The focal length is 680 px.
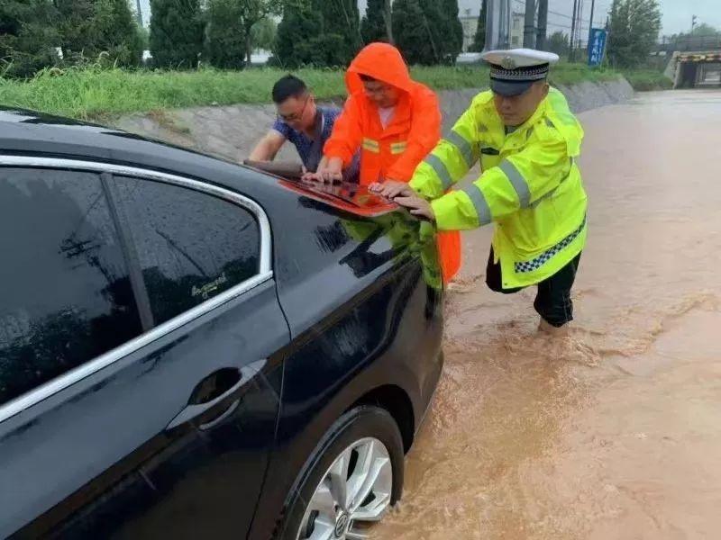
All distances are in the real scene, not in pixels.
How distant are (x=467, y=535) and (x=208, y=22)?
47.1 ft

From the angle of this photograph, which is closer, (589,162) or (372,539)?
(372,539)

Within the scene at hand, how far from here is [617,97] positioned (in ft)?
93.5

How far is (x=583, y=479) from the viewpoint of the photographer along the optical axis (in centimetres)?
274

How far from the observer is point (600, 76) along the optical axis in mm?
27531

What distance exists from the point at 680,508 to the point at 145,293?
2.18 m

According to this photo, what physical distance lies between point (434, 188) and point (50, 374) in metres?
2.36

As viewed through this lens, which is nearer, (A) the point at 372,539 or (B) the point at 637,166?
(A) the point at 372,539

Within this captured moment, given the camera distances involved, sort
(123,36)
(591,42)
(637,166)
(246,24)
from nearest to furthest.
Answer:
(637,166)
(123,36)
(246,24)
(591,42)

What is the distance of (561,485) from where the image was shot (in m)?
2.71

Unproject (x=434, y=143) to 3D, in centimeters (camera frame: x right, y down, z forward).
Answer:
(40, -68, 369)

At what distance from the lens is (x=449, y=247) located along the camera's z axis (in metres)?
3.97

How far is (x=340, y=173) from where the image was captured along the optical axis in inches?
140

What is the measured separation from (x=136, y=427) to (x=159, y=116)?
18.7 ft

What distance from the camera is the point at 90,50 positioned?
10.8 m

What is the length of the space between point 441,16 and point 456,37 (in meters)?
0.97

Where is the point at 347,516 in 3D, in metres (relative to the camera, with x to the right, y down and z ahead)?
(-0.04, 0.72, 1.99)

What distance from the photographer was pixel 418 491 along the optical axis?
2678mm

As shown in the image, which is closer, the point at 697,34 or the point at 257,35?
the point at 257,35

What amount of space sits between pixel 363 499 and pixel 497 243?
1851mm

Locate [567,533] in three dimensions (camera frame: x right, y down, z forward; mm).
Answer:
(742, 945, 2447)

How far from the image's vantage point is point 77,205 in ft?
4.42

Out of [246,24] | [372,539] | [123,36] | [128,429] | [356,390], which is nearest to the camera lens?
[128,429]
